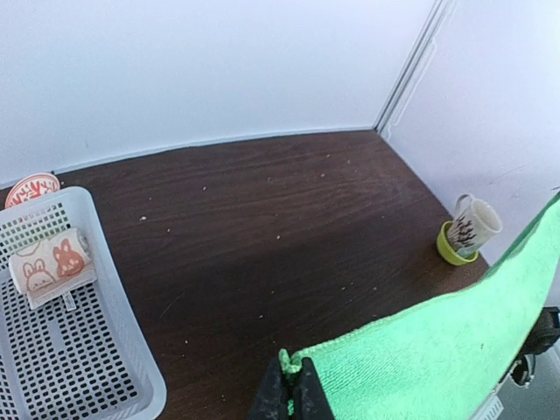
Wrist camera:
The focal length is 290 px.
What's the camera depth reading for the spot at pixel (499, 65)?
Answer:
55.1 centimeters
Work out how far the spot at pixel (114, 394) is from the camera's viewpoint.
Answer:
29.9 centimeters
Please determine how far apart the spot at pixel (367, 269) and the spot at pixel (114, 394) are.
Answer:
47.9 centimeters
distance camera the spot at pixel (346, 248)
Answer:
56.7 centimeters
